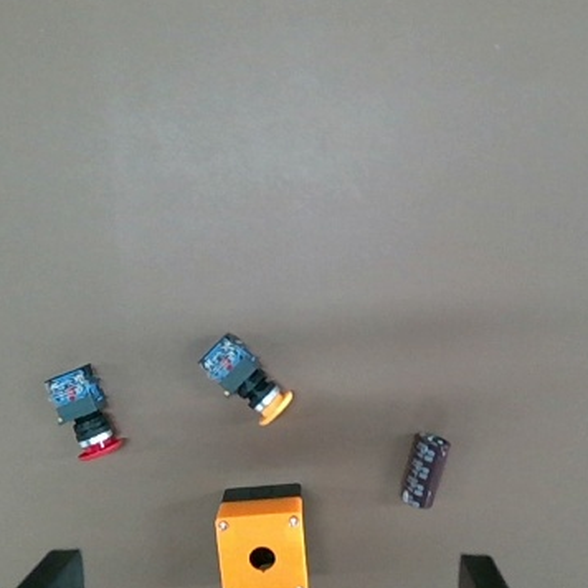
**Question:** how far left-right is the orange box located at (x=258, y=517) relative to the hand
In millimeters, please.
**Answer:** It comes to 36 mm left.

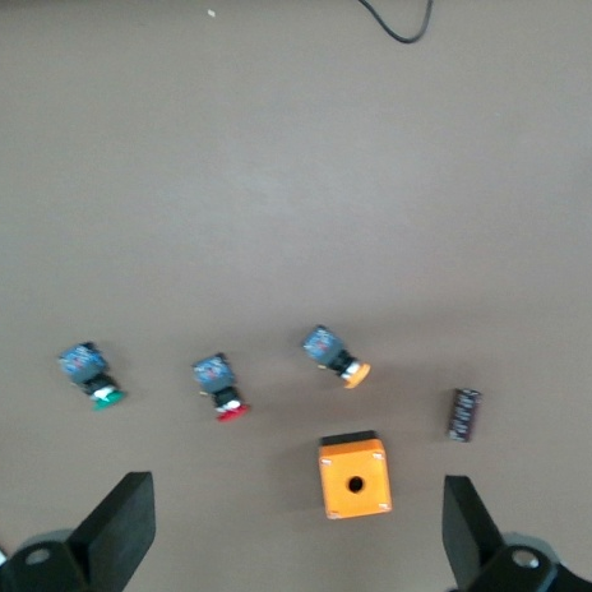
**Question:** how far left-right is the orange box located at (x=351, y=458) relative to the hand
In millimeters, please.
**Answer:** It comes to 32 mm right.

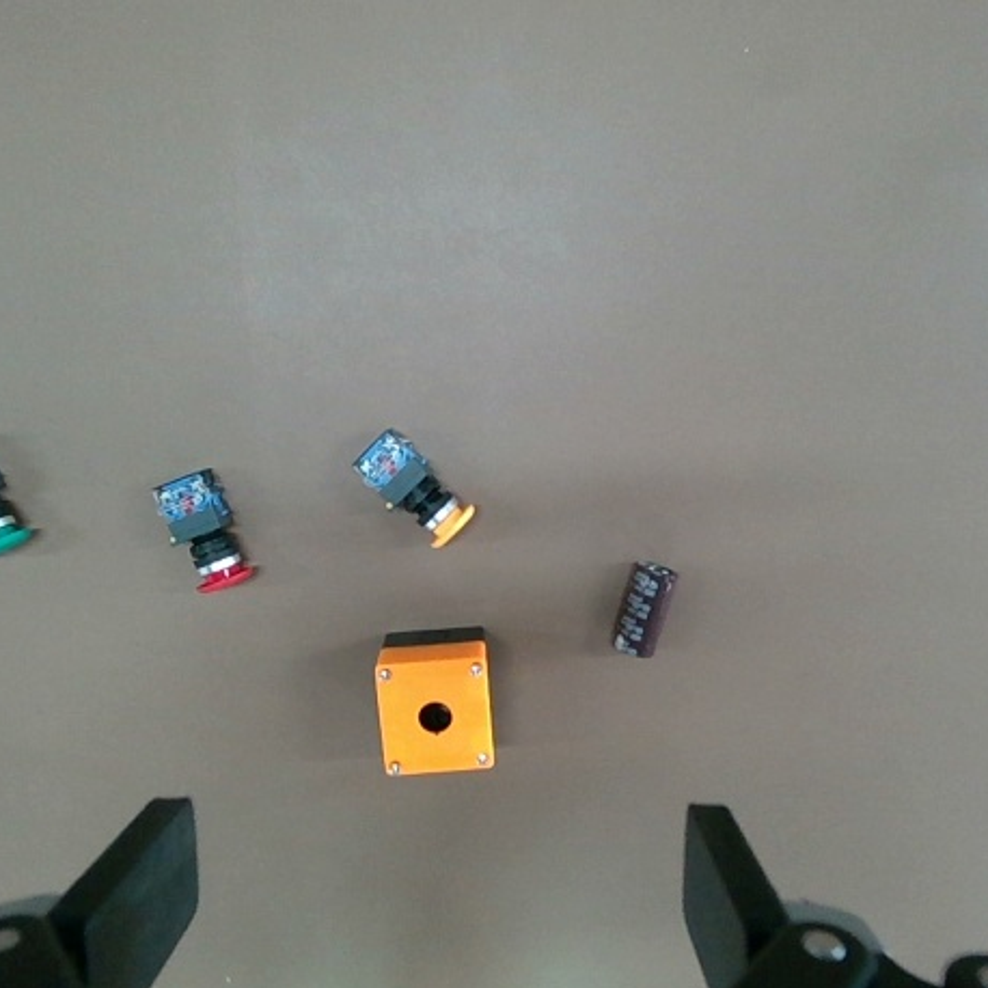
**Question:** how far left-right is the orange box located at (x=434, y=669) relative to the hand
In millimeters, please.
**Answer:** It comes to 30 mm left.

